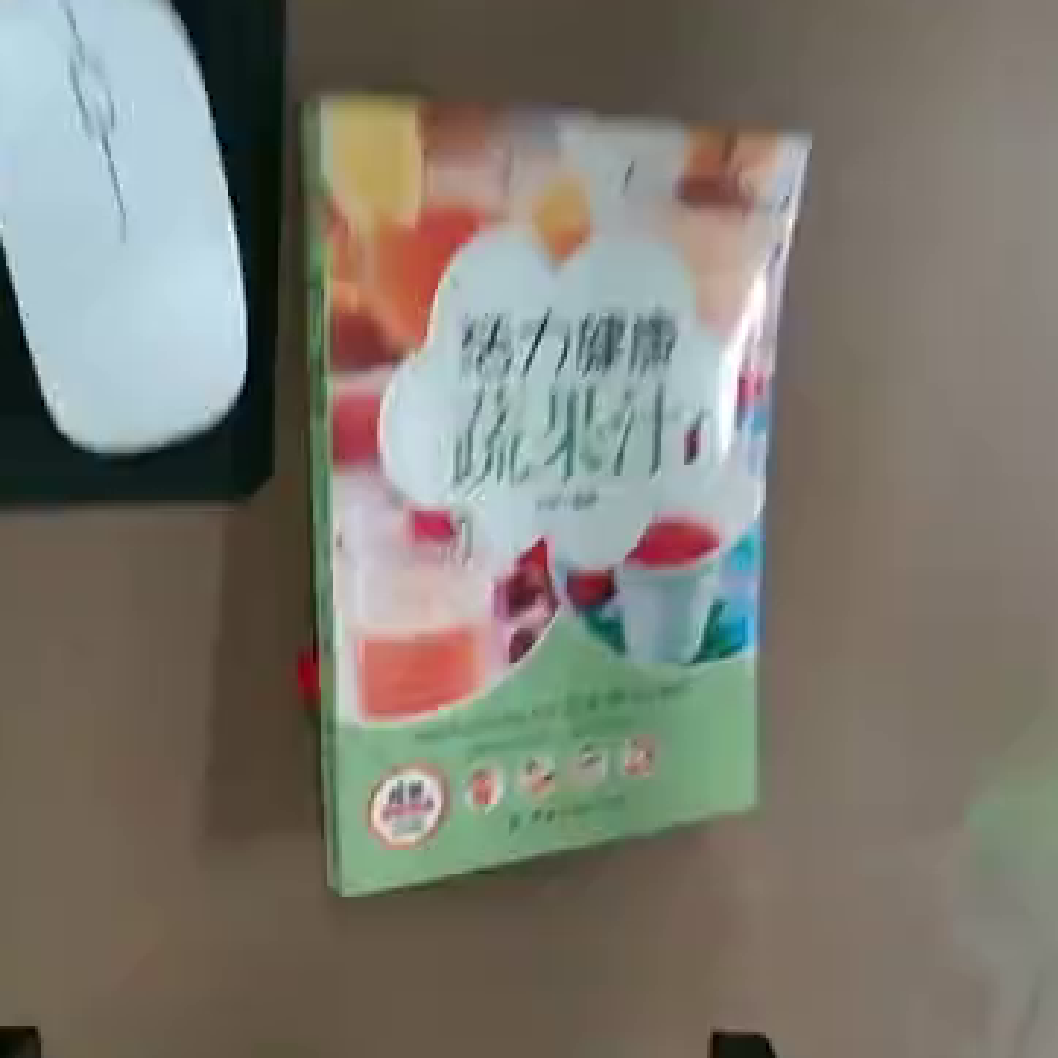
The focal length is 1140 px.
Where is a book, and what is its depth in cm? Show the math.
Location: (545, 290)
Opposite edges: (555, 112), (555, 849)
Size in the image = 849 - 112 = 737 px
Physical size: about 24.0 cm
Distance from the camera = focal length * physical size / size in the image = 1140 * 24.0 / 737 = 37.1 cm
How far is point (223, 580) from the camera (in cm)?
35.1
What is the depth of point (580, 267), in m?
0.354
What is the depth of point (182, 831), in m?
0.375
